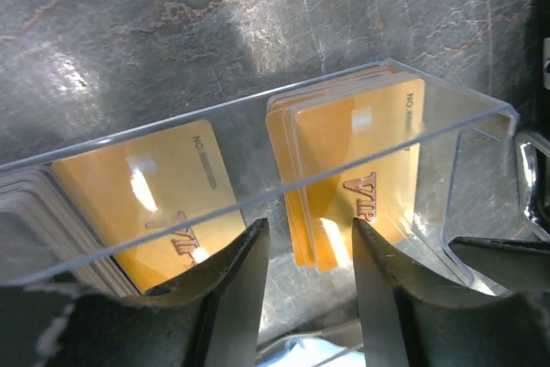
Straight-line range from the fingertips to the gold card seen at (148, 183): 6.9 cm.
